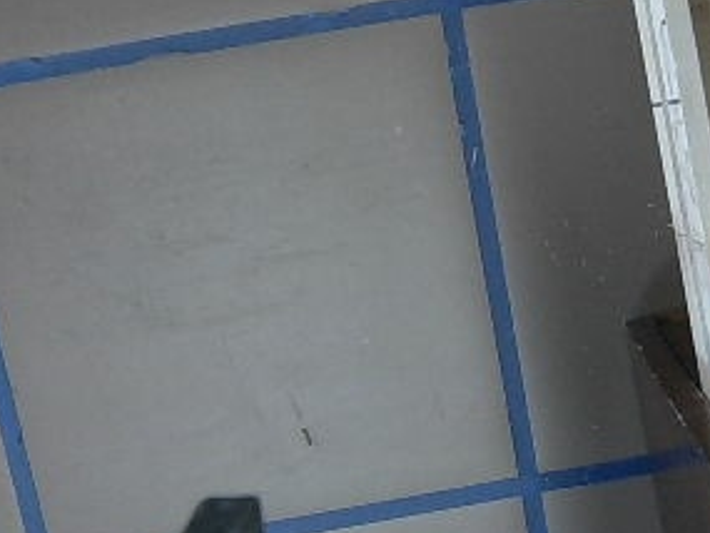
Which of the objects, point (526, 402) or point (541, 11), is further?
point (526, 402)

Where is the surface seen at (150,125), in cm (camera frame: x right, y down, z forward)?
(-9.3, -6.5, 55.3)

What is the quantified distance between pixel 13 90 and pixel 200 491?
0.680 feet

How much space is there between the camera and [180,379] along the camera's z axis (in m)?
0.574

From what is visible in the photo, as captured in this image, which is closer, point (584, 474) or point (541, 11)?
point (541, 11)

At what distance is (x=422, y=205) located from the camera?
21.56 inches

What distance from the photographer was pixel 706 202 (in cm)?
36.7

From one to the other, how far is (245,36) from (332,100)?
0.049 metres

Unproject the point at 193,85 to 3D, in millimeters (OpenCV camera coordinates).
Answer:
(-73, -83, 547)

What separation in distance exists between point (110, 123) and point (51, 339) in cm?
10.7

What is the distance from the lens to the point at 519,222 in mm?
545

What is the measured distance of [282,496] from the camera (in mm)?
580

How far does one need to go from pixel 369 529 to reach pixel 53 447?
6.13 inches

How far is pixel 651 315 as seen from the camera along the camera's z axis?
1.789ft

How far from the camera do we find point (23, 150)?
0.560 metres

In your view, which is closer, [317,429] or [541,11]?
[541,11]

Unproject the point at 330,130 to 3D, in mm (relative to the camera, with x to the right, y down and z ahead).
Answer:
(-11, -63, 545)

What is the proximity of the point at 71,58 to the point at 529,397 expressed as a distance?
264mm

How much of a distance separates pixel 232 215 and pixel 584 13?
0.618 ft

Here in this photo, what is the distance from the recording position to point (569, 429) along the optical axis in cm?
56.1

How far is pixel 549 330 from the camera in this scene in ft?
1.813
